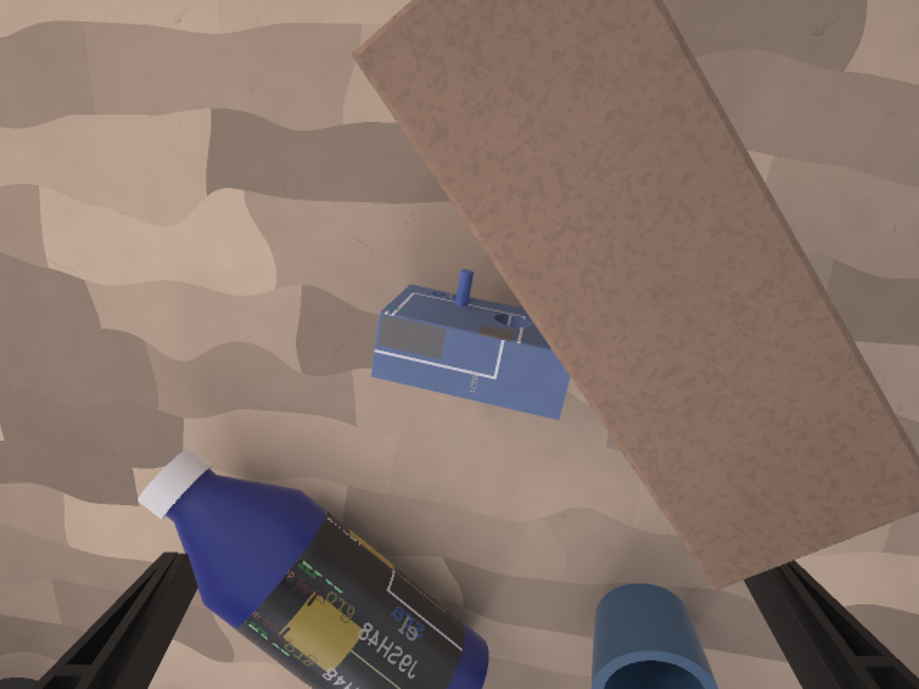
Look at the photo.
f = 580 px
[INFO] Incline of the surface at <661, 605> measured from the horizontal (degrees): 84
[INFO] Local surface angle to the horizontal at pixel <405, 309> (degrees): 89
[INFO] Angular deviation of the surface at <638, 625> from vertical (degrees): 5
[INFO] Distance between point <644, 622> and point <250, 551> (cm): 16.8
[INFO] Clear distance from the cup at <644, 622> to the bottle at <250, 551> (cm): 4.6
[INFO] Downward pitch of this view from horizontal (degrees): 68
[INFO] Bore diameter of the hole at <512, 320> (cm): 1.4
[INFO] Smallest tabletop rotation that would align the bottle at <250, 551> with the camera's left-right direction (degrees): 40
